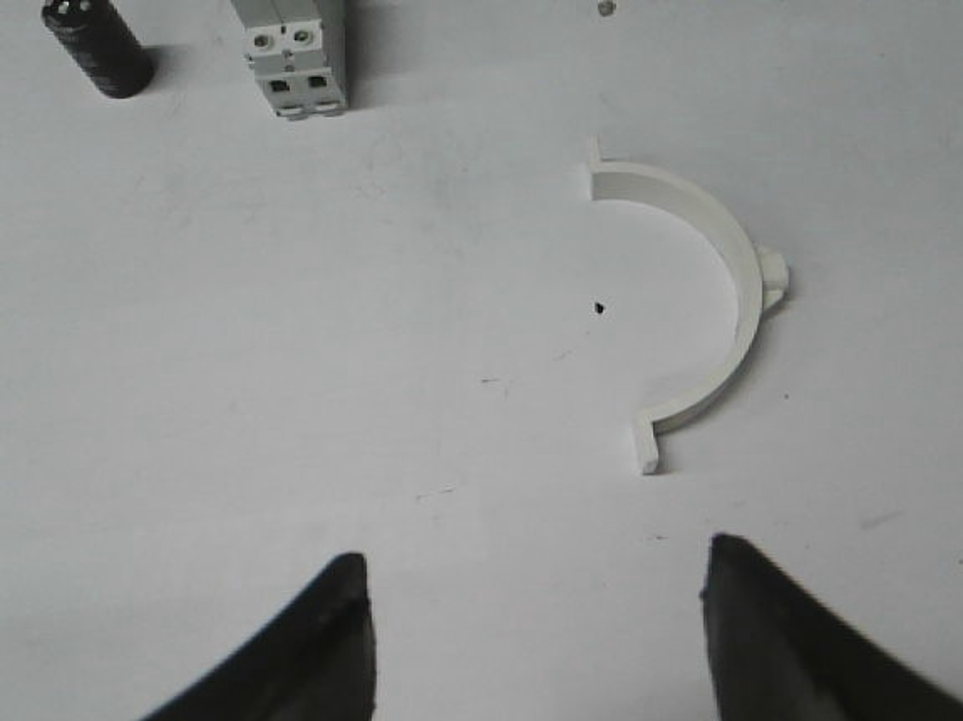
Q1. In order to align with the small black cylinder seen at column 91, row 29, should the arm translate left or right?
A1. left

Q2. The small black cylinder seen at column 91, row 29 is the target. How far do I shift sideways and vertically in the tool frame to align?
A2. Left 20.2 centimeters and up 8.8 centimeters.

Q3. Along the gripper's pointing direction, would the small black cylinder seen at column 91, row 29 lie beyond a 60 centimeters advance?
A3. No.

